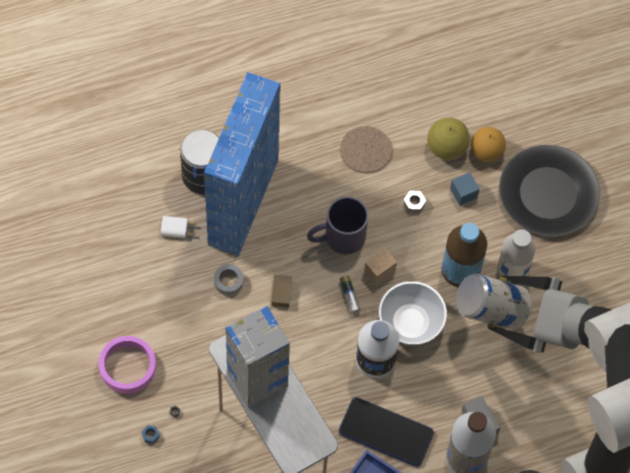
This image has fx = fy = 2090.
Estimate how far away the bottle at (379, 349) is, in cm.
343.0
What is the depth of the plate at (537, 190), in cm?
365.2
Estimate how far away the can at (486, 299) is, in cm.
348.3
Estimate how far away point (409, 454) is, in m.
3.418
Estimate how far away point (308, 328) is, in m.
3.513
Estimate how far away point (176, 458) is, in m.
3.413
